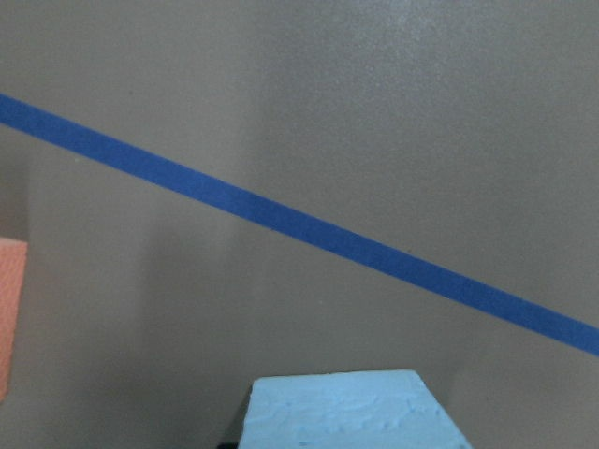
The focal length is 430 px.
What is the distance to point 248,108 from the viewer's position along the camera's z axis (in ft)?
0.516

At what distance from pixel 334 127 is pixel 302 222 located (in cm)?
3.7

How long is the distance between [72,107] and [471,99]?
145 millimetres

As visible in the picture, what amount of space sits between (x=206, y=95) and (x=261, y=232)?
54mm

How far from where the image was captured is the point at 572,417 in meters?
0.168

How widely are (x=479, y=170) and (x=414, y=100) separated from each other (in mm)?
36

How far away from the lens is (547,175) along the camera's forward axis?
162 millimetres

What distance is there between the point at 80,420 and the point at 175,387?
3.9 centimetres

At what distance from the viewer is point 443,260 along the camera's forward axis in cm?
16.3

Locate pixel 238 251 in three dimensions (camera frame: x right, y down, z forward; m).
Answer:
(-0.023, 0.011, 0.161)

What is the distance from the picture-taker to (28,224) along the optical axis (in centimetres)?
15.8

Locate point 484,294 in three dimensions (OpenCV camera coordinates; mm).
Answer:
(70, 27, 164)

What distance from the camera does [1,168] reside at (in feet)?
0.513

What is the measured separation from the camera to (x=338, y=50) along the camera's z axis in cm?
15.7

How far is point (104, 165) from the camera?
0.157 meters

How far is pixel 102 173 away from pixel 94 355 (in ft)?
0.224

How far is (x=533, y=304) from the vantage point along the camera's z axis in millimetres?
165

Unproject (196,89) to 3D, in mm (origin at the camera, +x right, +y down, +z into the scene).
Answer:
(-38, -48, 156)
